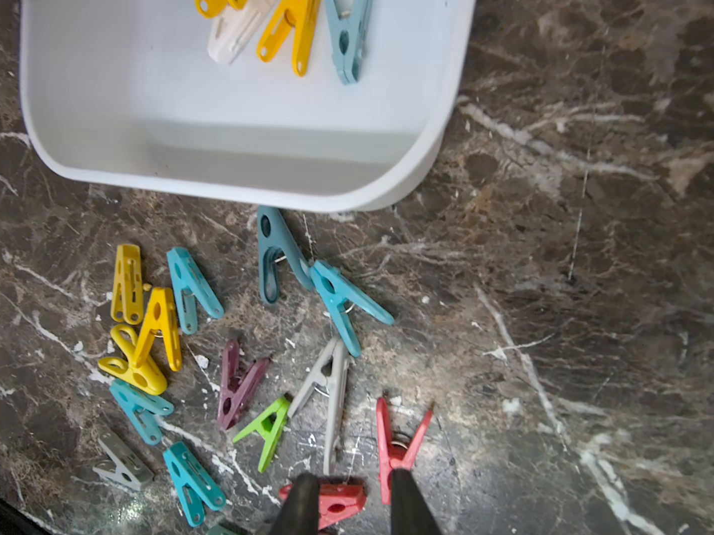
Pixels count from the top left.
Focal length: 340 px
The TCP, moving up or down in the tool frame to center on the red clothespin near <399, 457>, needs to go 0.071m down.
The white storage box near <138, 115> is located 0.275m from the end effector's fingertips.
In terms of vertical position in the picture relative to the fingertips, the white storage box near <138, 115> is further up.
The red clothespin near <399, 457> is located 0.103m from the end effector's fingertips.
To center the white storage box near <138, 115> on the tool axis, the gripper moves 0.156m to the left and 0.089m up.
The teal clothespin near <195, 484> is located 0.195m from the end effector's fingertips.
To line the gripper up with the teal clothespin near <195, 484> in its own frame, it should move 0.112m to the left and 0.128m down.
